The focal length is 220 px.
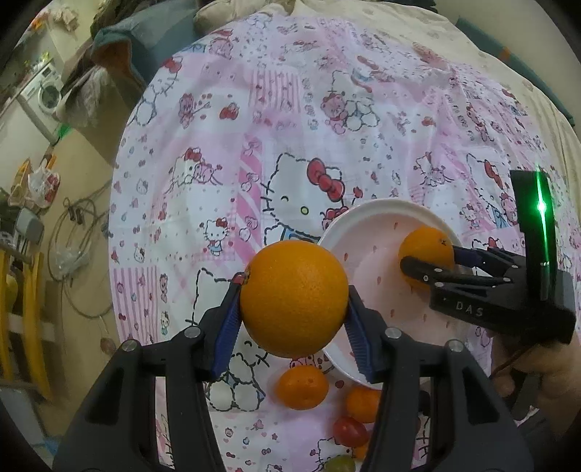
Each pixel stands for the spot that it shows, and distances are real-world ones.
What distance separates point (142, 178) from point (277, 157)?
172 mm

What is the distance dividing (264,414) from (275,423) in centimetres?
1.5

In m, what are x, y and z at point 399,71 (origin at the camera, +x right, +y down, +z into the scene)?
(0.236, -0.353, 0.353)

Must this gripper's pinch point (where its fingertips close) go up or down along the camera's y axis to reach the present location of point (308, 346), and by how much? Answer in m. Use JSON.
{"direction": "down", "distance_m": 0.018}

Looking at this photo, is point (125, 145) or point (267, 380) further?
point (125, 145)

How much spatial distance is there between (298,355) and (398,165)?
0.852 ft

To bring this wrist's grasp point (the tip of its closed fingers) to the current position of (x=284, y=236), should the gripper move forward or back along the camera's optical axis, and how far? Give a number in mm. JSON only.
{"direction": "forward", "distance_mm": 93}

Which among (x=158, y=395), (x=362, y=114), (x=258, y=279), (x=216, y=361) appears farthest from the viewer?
(x=362, y=114)

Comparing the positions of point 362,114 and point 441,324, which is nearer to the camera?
point 441,324

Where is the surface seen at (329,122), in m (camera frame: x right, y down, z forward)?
(0.054, -0.160, 0.293)

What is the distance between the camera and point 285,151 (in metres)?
0.26

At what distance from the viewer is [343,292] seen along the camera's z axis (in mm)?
100

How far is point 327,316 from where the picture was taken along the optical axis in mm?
93

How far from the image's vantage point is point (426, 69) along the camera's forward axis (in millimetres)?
322

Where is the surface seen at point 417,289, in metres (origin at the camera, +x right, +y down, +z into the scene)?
(0.140, 0.063, 0.216)

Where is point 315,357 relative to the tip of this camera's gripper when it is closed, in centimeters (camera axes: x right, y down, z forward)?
(2.3, 8.2, 5.5)

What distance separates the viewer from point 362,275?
0.22 meters

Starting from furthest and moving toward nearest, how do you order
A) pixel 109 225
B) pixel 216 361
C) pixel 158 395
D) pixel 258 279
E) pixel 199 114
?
pixel 199 114 → pixel 109 225 → pixel 158 395 → pixel 258 279 → pixel 216 361

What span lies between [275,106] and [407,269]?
0.894 feet

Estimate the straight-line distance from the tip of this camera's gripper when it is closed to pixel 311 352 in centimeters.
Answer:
4.1

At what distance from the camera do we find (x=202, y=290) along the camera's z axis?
0.18 metres

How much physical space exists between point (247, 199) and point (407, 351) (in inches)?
7.93

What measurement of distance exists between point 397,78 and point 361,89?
0.12 meters

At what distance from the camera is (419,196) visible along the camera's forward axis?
0.820 feet

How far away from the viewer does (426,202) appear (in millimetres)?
250

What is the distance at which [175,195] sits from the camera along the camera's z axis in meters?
0.22
